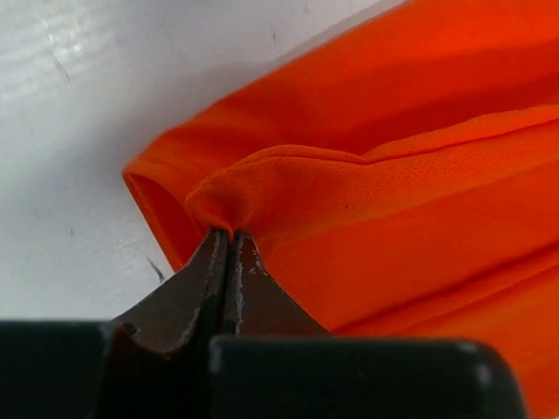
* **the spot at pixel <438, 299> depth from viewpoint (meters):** 0.240
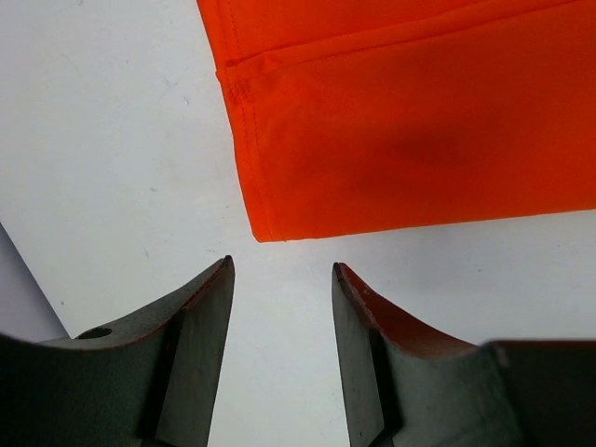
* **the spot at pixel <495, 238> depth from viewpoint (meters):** 0.206
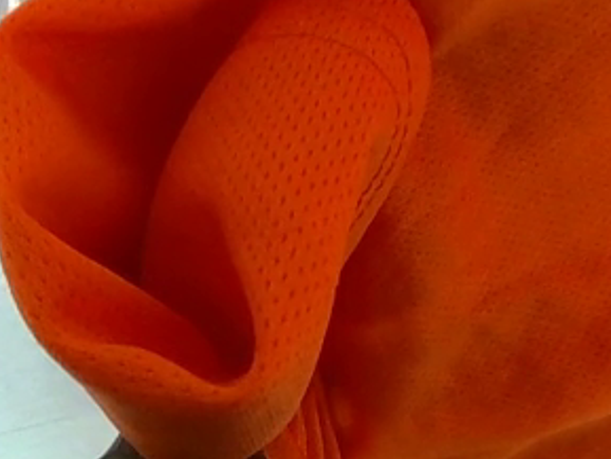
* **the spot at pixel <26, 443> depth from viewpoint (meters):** 0.170
